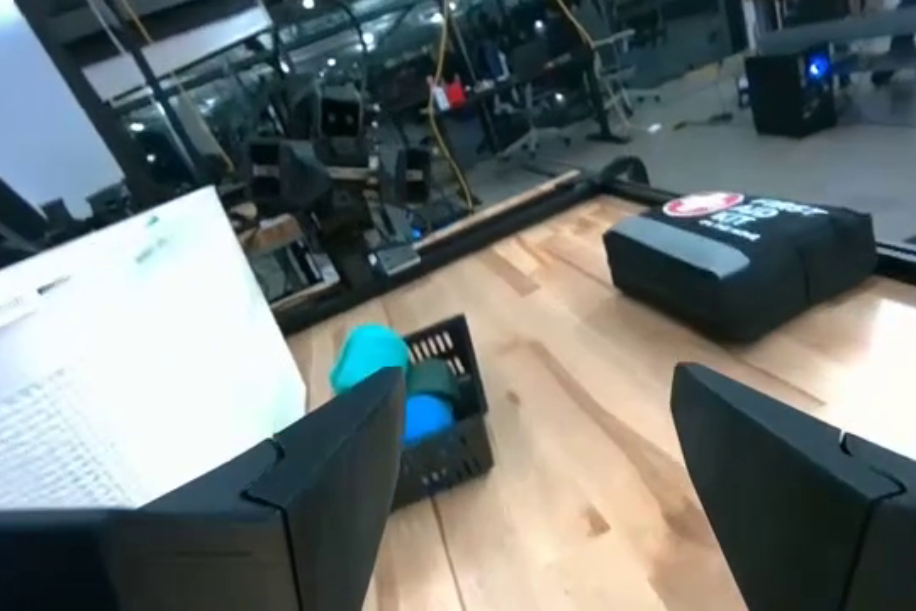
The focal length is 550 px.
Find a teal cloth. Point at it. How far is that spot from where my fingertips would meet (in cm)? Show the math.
Where the fingertips would meet: at (555, 397), depth ≈ 10.9 cm
Teal cloth: at (375, 348), depth ≈ 40.7 cm
Ahead = object depth - fingertip depth = 40.7 - 10.9 = 29.8 cm
Right of the fingertips ≈ -10.3 cm
Down from the fingertips ≈ 1.5 cm
Distance = sqrt(ahead^2 + right^2 + down^2) = sqrt(29.8^2 + (-10.3)^2 + 1.5^2) = 31.6 cm
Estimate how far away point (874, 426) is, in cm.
29.3
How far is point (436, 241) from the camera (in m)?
0.815
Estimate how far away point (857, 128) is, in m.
3.129
